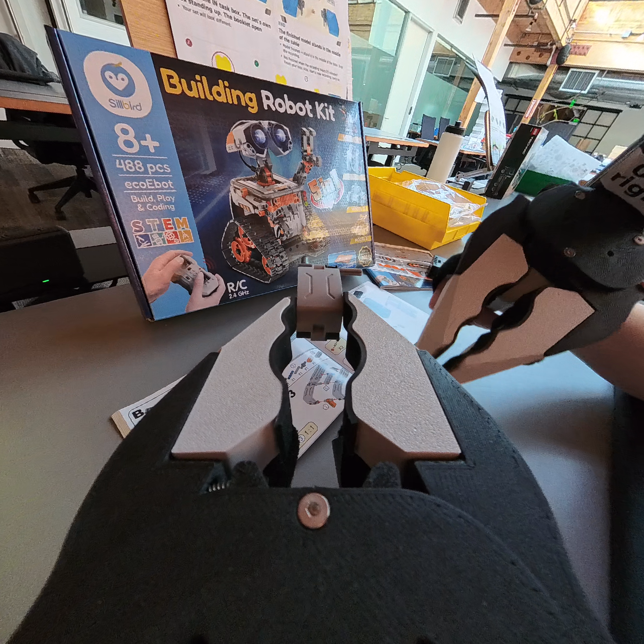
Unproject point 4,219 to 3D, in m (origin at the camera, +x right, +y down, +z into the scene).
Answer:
(-2.022, -0.653, 1.723)

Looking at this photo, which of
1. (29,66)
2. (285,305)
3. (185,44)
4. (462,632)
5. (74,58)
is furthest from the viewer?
(29,66)

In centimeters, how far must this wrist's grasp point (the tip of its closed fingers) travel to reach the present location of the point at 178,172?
20.6

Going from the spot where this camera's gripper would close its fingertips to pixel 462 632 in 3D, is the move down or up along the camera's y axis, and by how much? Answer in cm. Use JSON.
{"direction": "down", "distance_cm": 5.8}

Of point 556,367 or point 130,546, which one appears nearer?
point 130,546

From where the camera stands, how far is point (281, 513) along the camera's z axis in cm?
5.0

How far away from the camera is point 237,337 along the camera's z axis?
10.2 cm

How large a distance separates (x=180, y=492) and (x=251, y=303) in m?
0.301

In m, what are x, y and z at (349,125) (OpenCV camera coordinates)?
(0.037, -0.264, 0.363)

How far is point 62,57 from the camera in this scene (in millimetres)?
198

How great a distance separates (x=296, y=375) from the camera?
252 mm

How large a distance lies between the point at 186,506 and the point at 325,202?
1.175 feet

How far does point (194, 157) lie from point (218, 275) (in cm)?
11.2

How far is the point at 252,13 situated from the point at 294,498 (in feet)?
1.652

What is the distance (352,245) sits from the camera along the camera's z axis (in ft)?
1.287

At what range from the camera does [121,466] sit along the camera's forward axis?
61mm

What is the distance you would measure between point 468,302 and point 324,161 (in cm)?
28.5

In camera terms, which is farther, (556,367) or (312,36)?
(312,36)

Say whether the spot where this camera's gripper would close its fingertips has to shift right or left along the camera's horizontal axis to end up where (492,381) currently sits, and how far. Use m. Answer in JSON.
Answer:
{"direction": "right", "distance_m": 0.198}

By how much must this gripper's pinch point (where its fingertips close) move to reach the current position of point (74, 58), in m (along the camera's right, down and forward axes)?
(-0.184, -0.182, 0.049)

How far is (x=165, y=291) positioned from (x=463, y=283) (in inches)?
9.91

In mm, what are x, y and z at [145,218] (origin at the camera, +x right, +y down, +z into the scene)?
(-157, -92, 240)

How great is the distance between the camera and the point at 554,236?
0.156 m

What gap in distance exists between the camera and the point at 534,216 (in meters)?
0.160

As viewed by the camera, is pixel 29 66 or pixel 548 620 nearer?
pixel 548 620

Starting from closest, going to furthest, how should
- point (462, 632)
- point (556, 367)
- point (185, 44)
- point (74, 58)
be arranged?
1. point (462, 632)
2. point (74, 58)
3. point (185, 44)
4. point (556, 367)

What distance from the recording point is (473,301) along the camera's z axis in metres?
0.151
